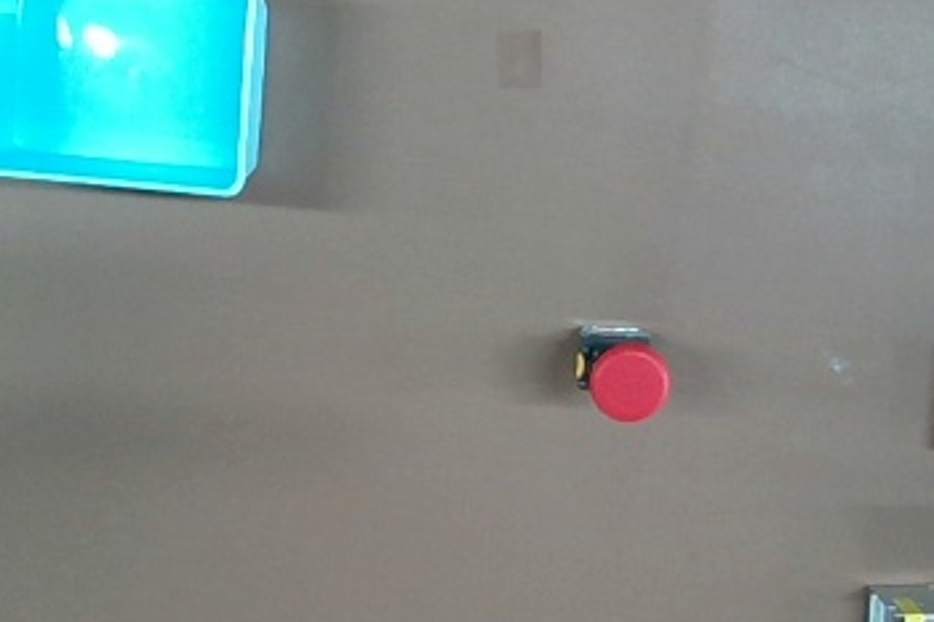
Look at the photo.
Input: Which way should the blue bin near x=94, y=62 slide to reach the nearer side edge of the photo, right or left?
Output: left
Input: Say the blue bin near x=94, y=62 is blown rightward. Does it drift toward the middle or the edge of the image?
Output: the middle
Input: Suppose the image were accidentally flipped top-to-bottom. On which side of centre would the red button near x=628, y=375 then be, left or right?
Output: right
